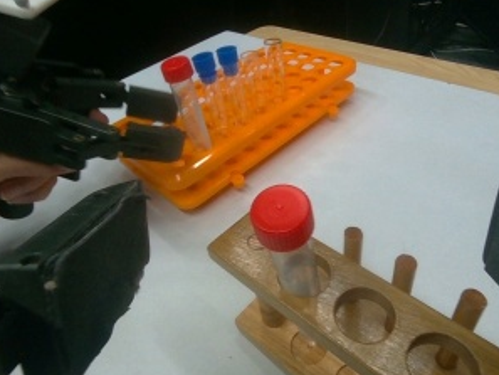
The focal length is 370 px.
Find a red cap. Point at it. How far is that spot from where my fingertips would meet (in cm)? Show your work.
Where the fingertips would meet: at (307, 204), depth ≈ 11.2 cm
Red cap: at (279, 214), depth ≈ 11.8 cm
Forward = object depth - fingertip depth = 11.8 - 11.2 = 0.6 cm
Right of the fingertips ≈ -0.8 cm
Down from the fingertips ≈ 0.4 cm
Total distance = √(forward² + right² + down²) = √(0.6² + (-0.8)² + 0.4²) = 1.1 cm
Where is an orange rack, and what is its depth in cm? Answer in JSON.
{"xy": [189, 180], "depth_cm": 28.1}
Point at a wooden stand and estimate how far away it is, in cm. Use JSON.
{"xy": [358, 332], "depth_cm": 13.7}
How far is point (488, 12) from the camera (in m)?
1.598
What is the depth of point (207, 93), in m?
0.285
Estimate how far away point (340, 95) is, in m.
0.389
